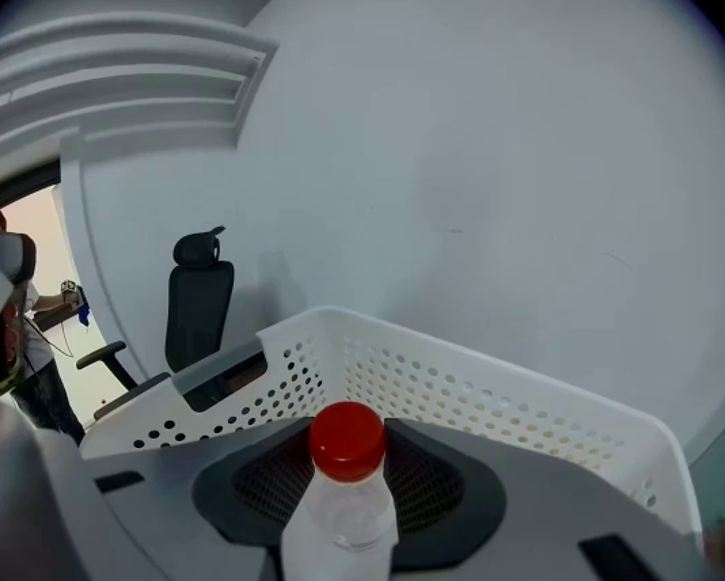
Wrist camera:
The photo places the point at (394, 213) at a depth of 65.5 cm.
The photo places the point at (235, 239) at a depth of 123.5 cm.
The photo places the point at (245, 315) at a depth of 140.2 cm.
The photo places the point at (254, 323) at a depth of 147.7 cm.
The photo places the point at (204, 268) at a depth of 72.4 cm.
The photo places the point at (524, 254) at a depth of 46.6 cm.
